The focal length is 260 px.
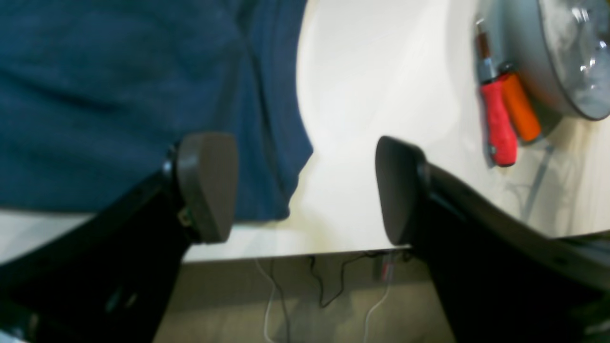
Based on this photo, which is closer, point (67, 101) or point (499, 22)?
point (67, 101)

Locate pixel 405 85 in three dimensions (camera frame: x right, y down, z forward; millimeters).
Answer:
(85, -74, 222)

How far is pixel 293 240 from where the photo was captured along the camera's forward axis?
0.660 ft

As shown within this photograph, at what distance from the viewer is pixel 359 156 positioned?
212 mm

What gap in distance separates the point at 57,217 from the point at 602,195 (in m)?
0.602

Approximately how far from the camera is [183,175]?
74 mm

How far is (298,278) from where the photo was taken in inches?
39.46

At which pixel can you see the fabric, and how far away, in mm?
(96, 95), 145 mm

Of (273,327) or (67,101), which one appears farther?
(273,327)

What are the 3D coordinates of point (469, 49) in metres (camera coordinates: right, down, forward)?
(0.154, -0.115, 0.243)

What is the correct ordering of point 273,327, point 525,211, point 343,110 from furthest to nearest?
point 273,327
point 525,211
point 343,110

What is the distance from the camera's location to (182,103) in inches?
6.32

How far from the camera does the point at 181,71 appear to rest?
0.523 feet

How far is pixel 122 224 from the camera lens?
0.198 ft

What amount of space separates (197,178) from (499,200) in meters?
0.318

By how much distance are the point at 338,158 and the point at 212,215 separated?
13.7 centimetres

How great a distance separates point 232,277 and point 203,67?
88.6cm

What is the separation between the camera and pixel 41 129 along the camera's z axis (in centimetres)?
13.7

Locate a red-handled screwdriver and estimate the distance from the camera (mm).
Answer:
(497, 124), 250 mm
